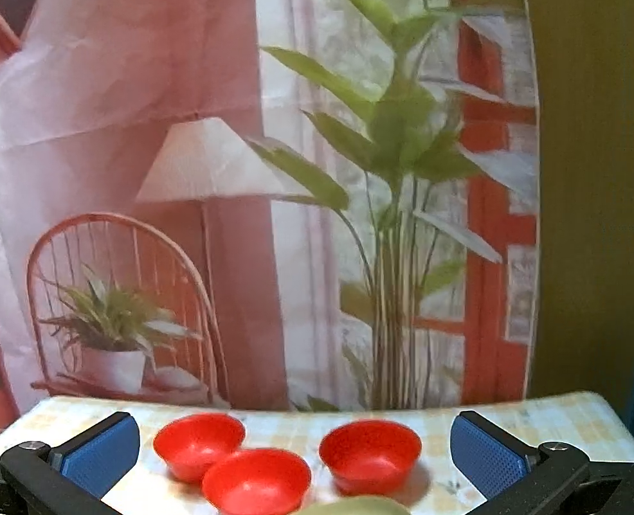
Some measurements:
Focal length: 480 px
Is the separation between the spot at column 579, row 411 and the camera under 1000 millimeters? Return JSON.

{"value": true}

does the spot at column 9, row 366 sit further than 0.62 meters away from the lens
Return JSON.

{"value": true}

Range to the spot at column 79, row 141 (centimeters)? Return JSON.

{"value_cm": 75.3}

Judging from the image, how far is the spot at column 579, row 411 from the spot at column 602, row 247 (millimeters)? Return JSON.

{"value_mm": 269}

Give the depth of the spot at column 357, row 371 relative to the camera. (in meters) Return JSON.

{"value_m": 0.769}

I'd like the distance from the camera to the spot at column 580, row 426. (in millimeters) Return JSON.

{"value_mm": 579}

